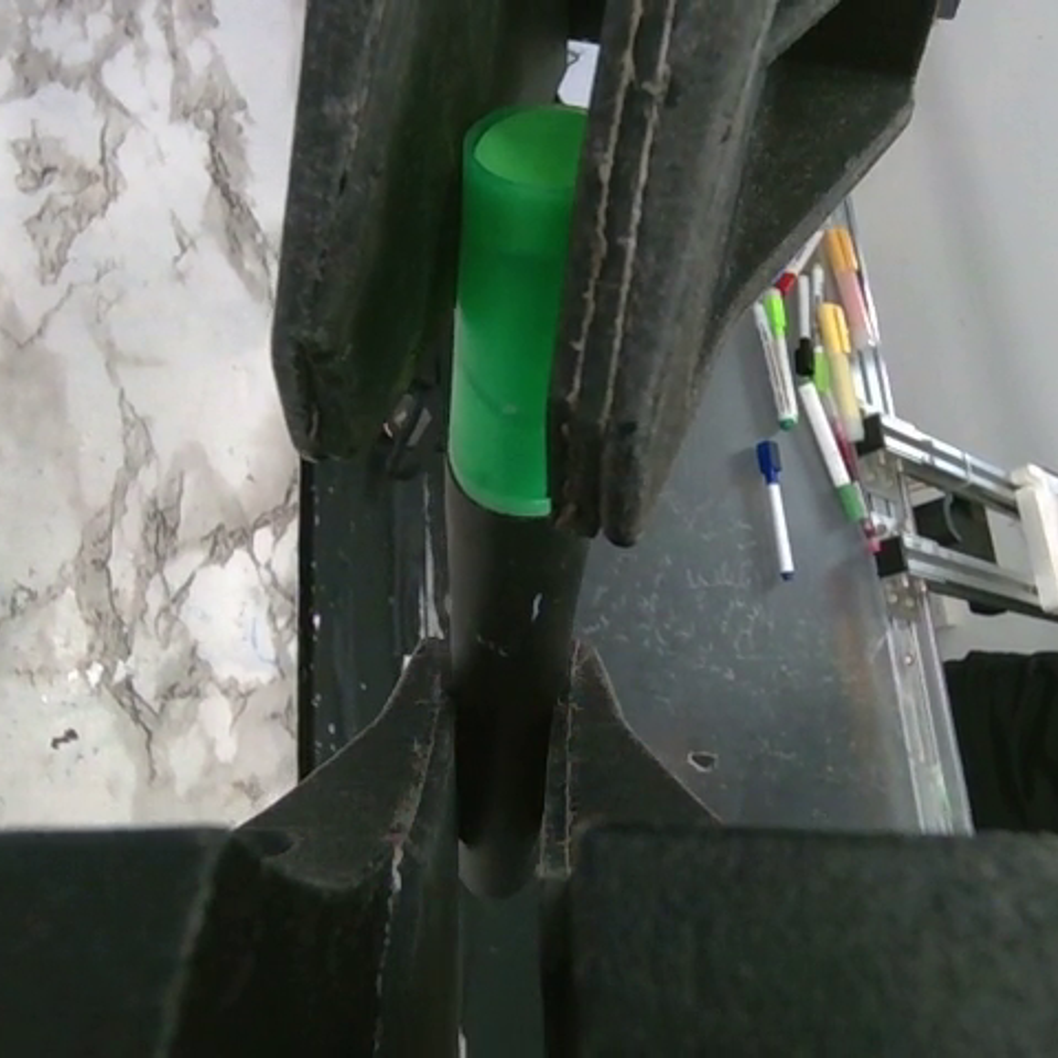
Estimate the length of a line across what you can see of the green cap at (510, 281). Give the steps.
True size ≈ 3.6 cm
Edges: (490, 508), (527, 106)
Size in the image = √((527 − 490)² + (508 − 106)²) = 404 px
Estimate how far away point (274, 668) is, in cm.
41.0
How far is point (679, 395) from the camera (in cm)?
7.0
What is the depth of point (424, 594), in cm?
47.3
